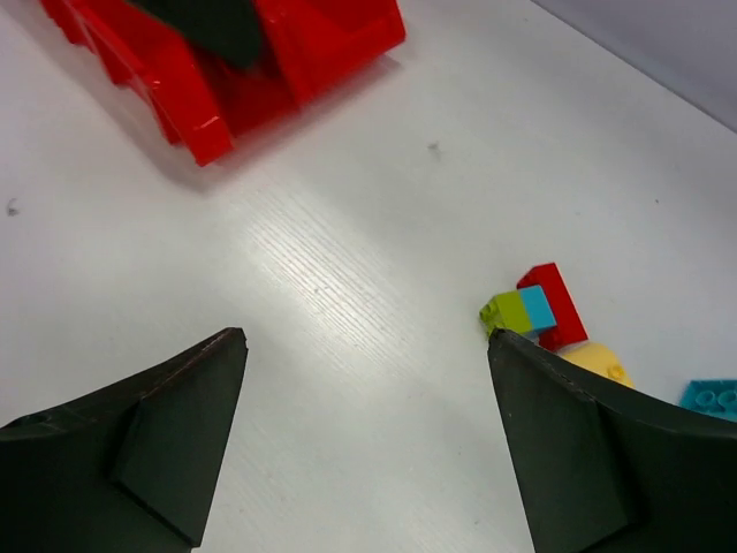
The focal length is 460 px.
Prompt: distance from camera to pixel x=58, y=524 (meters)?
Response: 0.06 m.

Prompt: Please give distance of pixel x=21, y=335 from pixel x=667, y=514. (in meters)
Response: 0.38 m.

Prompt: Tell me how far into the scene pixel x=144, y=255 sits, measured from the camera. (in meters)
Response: 0.35 m.

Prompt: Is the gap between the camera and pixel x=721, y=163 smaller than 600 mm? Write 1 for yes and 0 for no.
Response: 1

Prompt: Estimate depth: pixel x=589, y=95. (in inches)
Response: 18 in.

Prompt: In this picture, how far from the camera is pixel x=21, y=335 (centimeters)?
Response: 32 cm.

